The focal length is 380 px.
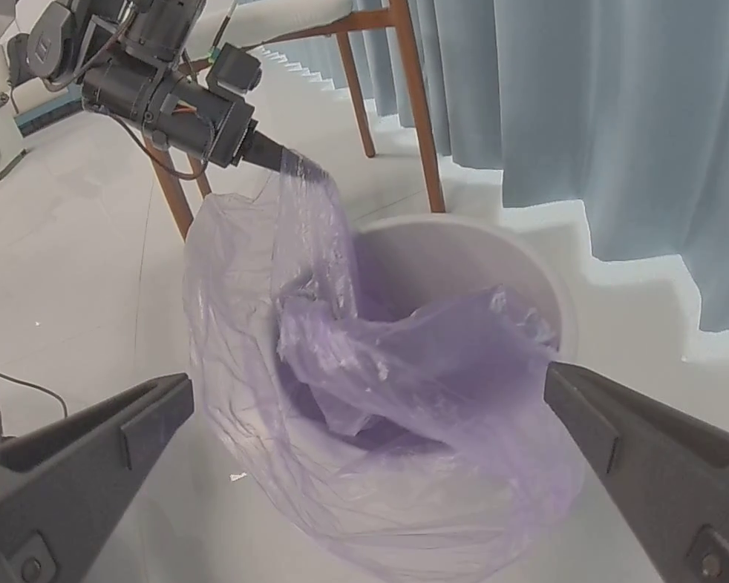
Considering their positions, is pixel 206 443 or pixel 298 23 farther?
pixel 206 443

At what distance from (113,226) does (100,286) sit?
27.4 centimetres

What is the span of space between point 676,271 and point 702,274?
0.05 meters

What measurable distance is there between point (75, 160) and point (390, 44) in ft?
5.54

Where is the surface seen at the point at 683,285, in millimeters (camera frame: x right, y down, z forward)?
(468, 18, 474)

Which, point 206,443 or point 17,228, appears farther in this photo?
point 17,228

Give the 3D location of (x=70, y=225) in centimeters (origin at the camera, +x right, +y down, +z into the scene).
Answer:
(-94.9, -15.9, 105.4)

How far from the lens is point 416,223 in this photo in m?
0.35

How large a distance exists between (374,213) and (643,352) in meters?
0.55

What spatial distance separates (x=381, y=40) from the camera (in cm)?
85.6

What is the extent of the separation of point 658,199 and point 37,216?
1.81 meters

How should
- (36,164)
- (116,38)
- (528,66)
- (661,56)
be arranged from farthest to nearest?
(36,164) → (528,66) → (661,56) → (116,38)

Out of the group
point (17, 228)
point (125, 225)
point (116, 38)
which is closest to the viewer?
point (116, 38)

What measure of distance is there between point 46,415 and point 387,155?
0.94 meters

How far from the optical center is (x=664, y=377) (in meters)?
0.42

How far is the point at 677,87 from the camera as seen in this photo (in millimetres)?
309

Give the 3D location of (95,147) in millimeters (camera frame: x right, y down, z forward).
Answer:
(-1390, -657, 1623)

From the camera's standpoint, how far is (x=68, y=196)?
123.5cm

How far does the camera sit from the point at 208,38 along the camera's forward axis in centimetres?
37.2

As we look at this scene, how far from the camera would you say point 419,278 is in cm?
37.5

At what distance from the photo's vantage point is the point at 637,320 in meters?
0.47

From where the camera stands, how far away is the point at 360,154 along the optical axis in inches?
39.17

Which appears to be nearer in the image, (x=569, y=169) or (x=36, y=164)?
(x=569, y=169)
